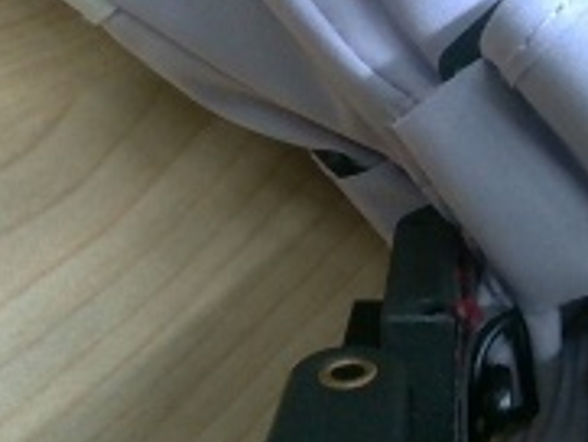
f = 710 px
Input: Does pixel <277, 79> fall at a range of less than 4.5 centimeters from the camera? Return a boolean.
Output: False
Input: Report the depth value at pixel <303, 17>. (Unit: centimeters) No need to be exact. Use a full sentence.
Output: Pixel <303, 17> appears at a camera distance of 8 centimeters.
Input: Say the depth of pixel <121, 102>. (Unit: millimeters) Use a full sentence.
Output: From the lens, pixel <121, 102> is about 139 millimeters away.
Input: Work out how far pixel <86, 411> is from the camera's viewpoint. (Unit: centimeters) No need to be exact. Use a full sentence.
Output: In camera coordinates, pixel <86, 411> has a depth of 12 centimeters.
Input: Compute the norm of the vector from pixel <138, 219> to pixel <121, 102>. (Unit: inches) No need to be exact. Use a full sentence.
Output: Pixel <121, 102> lies at a distance from pixel <138, 219> of about 1 inch.
